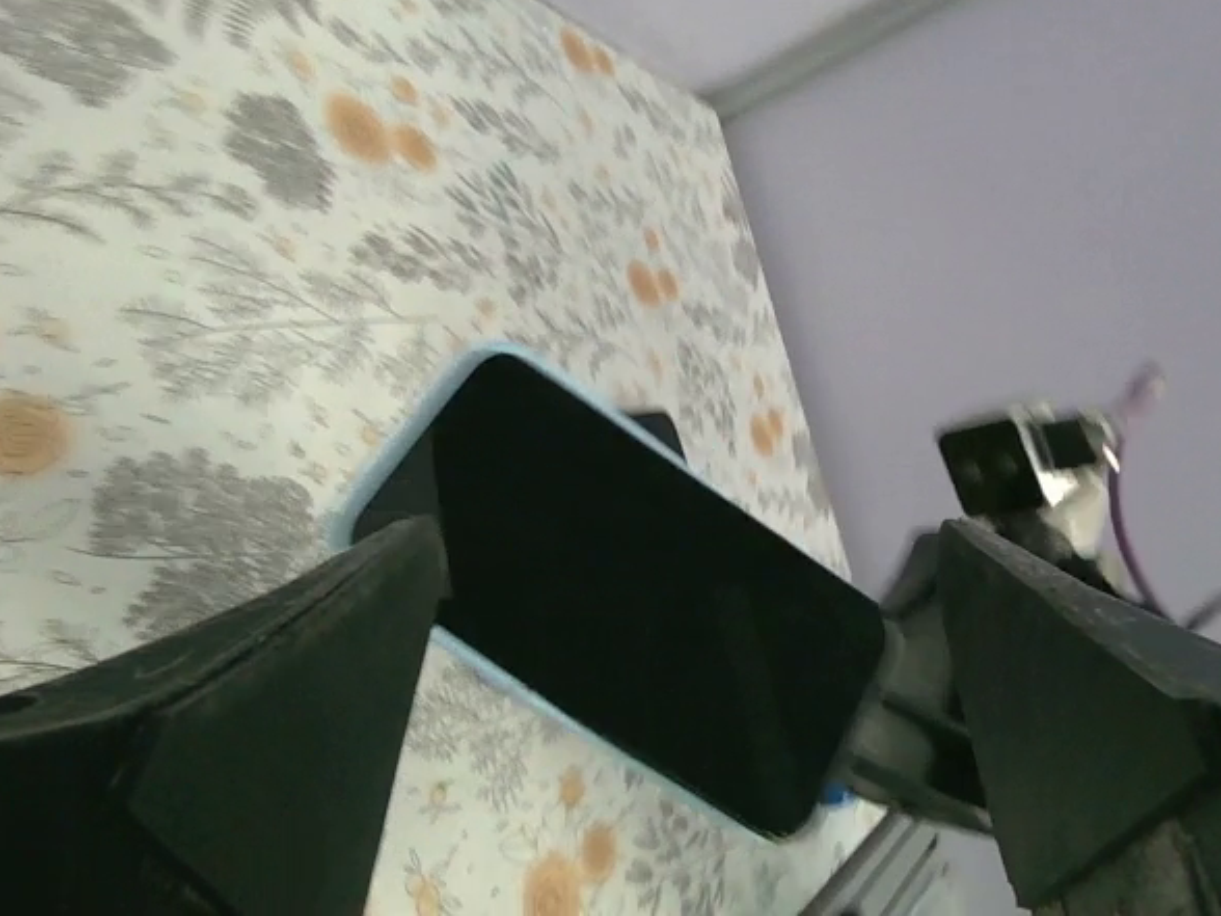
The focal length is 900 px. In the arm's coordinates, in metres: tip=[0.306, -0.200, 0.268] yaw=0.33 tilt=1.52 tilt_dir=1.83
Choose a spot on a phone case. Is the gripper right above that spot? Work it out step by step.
Phone case: at (418, 428)
Where the gripper would land: (4, 766)
Gap right in the image: about 0.002 m
Gap up in the image: about 0.058 m
Image right, in the arm's axes = (cos(yaw), sin(yaw)) = (cos(0.33), sin(0.33)) = (0.946, 0.324)
Image up, in the arm's axes = (-sin(yaw), cos(yaw)) = (-0.324, 0.946)
Move = gap right * image right + gap up * image up = 0.002 * (0.946, 0.324) + 0.058 * (-0.324, 0.946) = (-0.017, 0.056) m
Target = tip + move = (0.306, -0.200) + (-0.017, 0.056) = (0.289, -0.144) m
Length of the move = sqrt((-0.017)^2 + 0.056^2) = 0.059 m
Lined up (within 0.02 m)? 0.059 >= 0.02, so no
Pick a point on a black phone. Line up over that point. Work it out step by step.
Black phone: at (638, 603)
Where the gripper would land: (4, 766)
Gap right in the image: about 0.058 m
Gap up in the image: about 0.024 m
Image right, in the arm's axes = (cos(yaw), sin(yaw)) = (cos(0.33), sin(0.33)) = (0.946, 0.324)
Image up, in the arm's axes = (-sin(yaw), cos(yaw)) = (-0.324, 0.946)
Move = gap right * image right + gap up * image up = 0.058 * (0.946, 0.324) + 0.024 * (-0.324, 0.946) = (0.047, 0.041) m
Target = tip + move = (0.306, -0.200) + (0.047, 0.041) = (0.353, -0.159) m
Length of the move = sqrt(0.047^2 + 0.041^2) = 0.062 m
Lined up before moving (within 0.02 m)? 0.062 >= 0.02, so no
